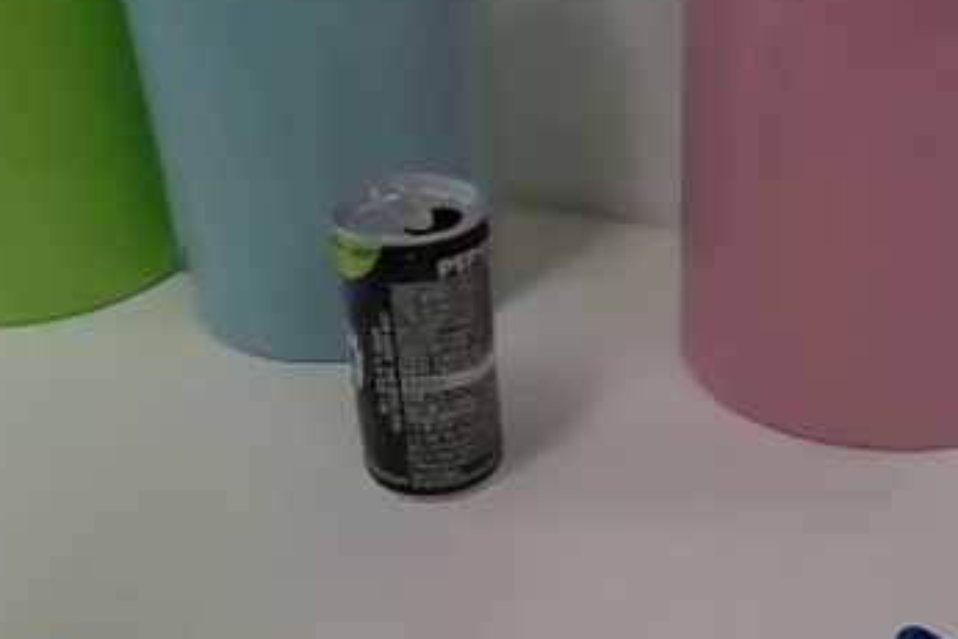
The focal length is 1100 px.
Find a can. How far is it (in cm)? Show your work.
Position in the image: (422, 333)
Edge pixels: (406, 175), (427, 495)
Apparent size = √((427 − 406)² + (495 − 175)²) = 321 px
Real size ≈ 11.2 cm
Distance from the camera = focal length × real size / apparent size = 1100 × 11.2 / 321 = 38.4 cm
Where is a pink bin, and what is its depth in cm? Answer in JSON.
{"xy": [923, 81], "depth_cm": 32.5}
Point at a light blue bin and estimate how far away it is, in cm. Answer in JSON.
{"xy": [303, 53], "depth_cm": 40.8}
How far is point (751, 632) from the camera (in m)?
0.325
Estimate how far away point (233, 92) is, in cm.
41.9
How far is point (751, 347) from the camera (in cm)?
40.5
